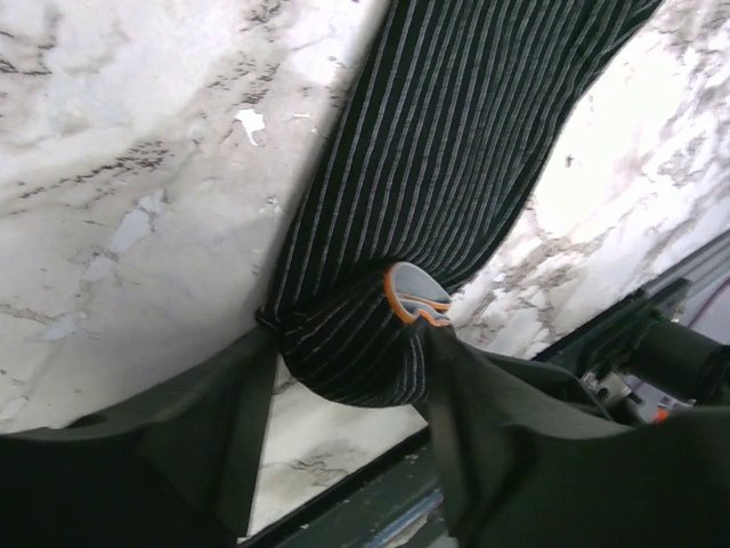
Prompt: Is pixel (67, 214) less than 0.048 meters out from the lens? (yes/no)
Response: No

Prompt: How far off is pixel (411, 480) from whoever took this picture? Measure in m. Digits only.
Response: 0.275

